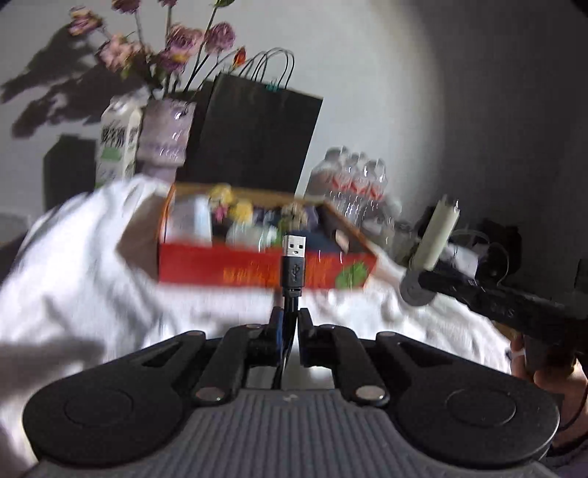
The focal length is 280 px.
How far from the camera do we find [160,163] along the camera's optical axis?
53.3 centimetres

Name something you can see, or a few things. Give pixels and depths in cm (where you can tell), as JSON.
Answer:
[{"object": "red cardboard box", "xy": [228, 268], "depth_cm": 34.1}, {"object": "milk carton", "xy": [118, 147], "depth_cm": 44.7}, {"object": "black usb cable", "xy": [294, 270]}, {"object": "rumpled white cloth", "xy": [85, 265], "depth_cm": 29.3}, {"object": "pale cylinder", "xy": [437, 235], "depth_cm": 62.2}, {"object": "black paper bag", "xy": [257, 140], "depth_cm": 57.9}]

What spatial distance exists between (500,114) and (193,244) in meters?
1.20

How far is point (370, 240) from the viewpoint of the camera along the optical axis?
2.060 ft

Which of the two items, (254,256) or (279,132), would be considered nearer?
(254,256)

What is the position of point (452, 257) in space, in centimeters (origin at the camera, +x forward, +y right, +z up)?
(69.1, 45.8, -3.2)

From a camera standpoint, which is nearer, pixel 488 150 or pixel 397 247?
pixel 397 247

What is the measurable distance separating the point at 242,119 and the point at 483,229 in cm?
109.1

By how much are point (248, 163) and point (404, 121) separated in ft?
1.64

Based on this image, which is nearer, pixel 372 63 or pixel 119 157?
pixel 119 157

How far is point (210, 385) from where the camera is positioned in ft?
0.20

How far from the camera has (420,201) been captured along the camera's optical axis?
88.5cm

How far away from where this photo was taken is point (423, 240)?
653 millimetres

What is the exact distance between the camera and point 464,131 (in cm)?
78.8

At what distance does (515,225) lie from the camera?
111.2 centimetres

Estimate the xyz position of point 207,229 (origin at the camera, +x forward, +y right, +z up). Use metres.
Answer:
(0.361, -0.115, 0.023)

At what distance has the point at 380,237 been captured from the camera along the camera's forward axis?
1.947ft

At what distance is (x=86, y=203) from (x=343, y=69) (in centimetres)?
67.5
